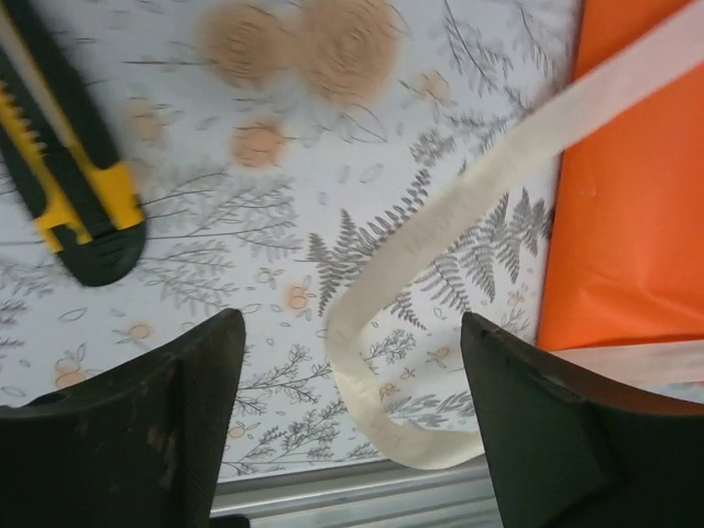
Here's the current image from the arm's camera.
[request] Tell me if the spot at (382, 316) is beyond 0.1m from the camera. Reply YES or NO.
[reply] YES
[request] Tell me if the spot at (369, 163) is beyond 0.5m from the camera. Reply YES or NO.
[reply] NO
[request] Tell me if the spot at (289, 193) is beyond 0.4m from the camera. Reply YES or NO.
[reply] NO
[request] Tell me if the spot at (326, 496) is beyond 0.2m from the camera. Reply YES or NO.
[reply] YES
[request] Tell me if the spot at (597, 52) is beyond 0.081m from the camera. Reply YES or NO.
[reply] YES
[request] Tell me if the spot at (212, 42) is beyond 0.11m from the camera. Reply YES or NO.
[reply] YES
